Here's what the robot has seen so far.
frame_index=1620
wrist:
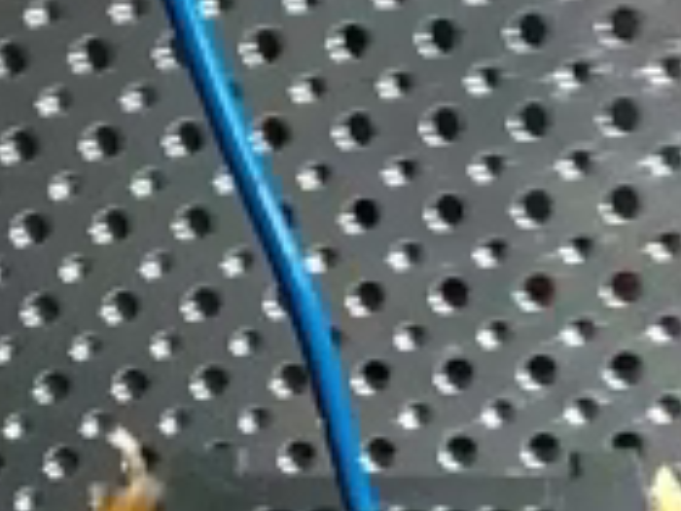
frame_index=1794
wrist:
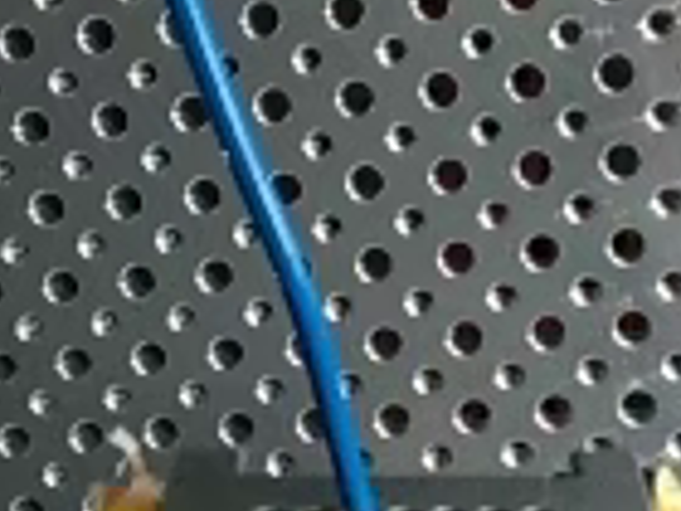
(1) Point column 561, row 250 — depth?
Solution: 13.5 in
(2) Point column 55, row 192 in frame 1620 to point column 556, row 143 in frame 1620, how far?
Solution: 4.7 in
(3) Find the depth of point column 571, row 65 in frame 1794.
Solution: 13.1 in
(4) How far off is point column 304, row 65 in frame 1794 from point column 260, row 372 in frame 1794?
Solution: 3.0 in
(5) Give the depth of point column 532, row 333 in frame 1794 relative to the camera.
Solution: 13.8 in
